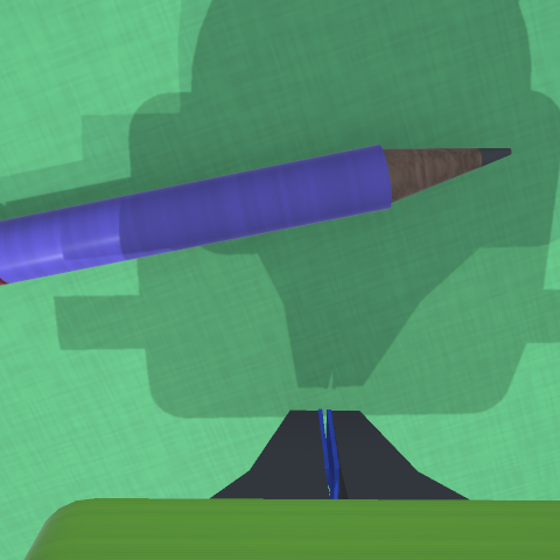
Query: In the approach direction, what's the distance between the fingertips and the spot at x=203, y=9?
Result: 0.5 inches ahead.
Query: I need the approach-axis distance from the fingertips to the spot at x=259, y=310.
Result: I'd say 0.5 inches.
Query: the move, not forward, that aims the claw at the marker?
Result: Move 1.2 inches to the left and 2.2 inches up.
Query: The spot at x=540, y=147: how do the jaws need to move on all three axes to get there?
Result: You'd move 2.0 inches to the right, 2.7 inches up and 0.6 inches forward.
Query: My fingers vs the spot at x=259, y=310: how far apart, left to right?
Result: Should be 0.6 inches to the left.
Query: Operator here: in the gripper camera, should I jog up or down to aim at the spot at x=259, y=310?
Result: Up, toward the spot at x=259, y=310.
Query: Does the end effector need a leftward or rightward shift to align with the spot at x=203, y=9?
Result: Hmm, left.
